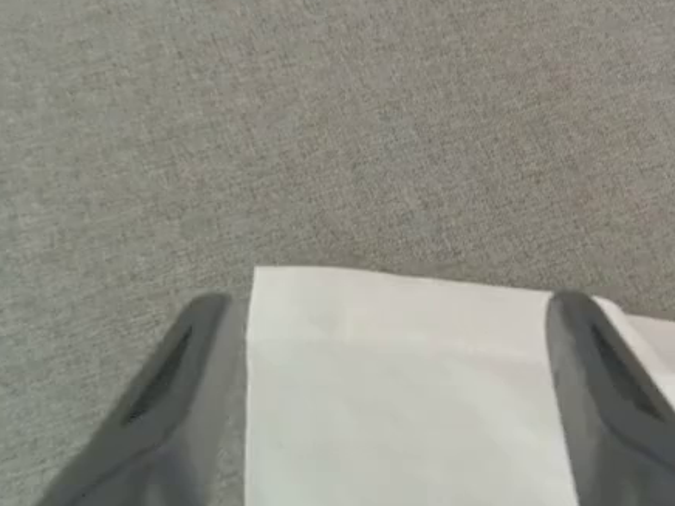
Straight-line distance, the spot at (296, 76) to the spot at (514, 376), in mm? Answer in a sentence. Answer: The actual distance between the spot at (296, 76) and the spot at (514, 376) is close to 104 mm.
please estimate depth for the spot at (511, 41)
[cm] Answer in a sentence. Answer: Measured from the camera, the spot at (511, 41) is 22.6 cm away.
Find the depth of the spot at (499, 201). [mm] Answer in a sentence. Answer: The estimated depth of the spot at (499, 201) from the camera is 208 mm.
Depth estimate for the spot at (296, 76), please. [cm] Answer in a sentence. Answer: The spot at (296, 76) lies at roughly 21.9 cm from the camera.
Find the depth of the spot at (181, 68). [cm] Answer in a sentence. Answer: From the lens, the spot at (181, 68) is about 21.9 cm away.
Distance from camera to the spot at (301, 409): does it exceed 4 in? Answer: Yes.
